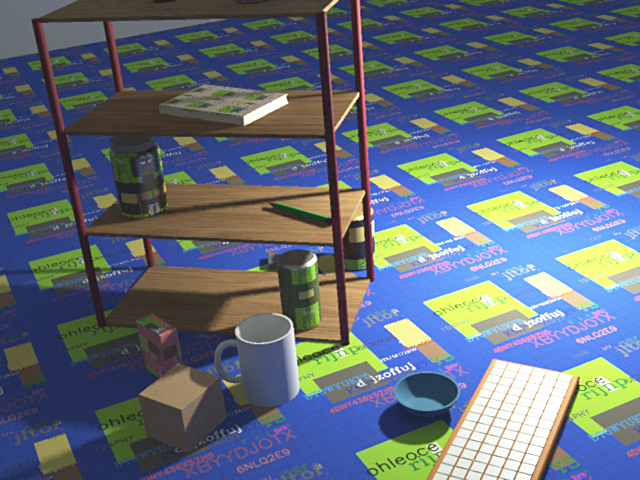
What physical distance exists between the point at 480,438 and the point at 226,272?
26.22 inches

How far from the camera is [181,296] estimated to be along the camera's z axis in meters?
1.611

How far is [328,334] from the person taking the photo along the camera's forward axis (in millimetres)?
1459

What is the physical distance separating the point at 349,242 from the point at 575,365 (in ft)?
1.567

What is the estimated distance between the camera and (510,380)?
129.0 centimetres

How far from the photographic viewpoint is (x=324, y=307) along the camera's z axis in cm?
153.7

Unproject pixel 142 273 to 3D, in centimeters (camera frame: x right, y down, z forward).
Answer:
(-34.2, 6.5, 171.7)

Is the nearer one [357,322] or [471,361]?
[471,361]

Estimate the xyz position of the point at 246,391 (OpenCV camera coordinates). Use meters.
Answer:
(-0.109, 0.224, 1.314)

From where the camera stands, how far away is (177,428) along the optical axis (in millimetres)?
1215

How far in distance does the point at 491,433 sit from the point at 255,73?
78.09 inches

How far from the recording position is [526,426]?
1195 mm

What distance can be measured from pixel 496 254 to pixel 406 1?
7.715 feet

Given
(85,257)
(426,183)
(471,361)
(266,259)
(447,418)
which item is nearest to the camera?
(447,418)

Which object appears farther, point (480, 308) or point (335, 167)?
point (480, 308)

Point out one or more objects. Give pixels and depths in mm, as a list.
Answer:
- mug (264,361): 1270 mm
- book (223,104): 1406 mm

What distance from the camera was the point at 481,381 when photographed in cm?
129.8

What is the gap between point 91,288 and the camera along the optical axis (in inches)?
59.44
